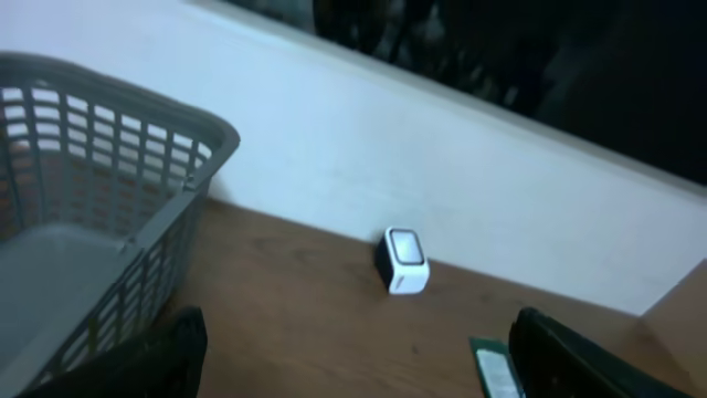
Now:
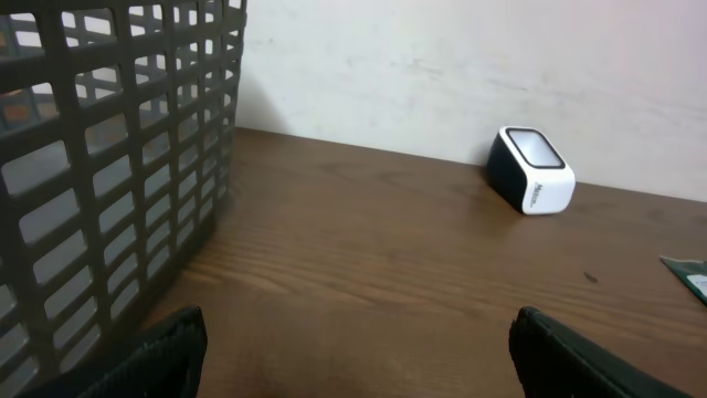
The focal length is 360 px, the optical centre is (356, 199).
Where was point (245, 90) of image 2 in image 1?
hidden
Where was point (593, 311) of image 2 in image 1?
[407, 374]
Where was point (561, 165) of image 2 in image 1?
[421, 262]
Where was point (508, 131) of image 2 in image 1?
[392, 231]
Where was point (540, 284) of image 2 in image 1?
[381, 353]
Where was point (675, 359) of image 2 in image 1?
out of view
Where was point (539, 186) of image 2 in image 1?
[402, 277]
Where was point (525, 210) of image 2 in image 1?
[391, 292]
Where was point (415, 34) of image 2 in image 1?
[337, 154]
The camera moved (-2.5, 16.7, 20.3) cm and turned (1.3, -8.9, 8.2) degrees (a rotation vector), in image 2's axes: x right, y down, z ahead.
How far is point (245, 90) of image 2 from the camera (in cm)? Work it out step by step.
Match in image 1: hidden, so can't triangulate
Depth by eye ≈ 58.2 cm
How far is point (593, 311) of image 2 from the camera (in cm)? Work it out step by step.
Match in image 1: (407, 374)
Lens distortion: small
Without the rotation = (407, 374) rotated by (-1.3, 8.9, -8.2) degrees = (493, 378)
Shift in x = 493 - 593 = -100 px
Pixels from centre = 493 - 356 = 137 px
Depth = (focal length × move right - pixels from centre × move ahead) / shift = (360 × (-2.5) - 137 × 20.3) / (-100) = (-900 - 2781.1) / (-100) = -3681.1 / (-100) = 36.8 cm
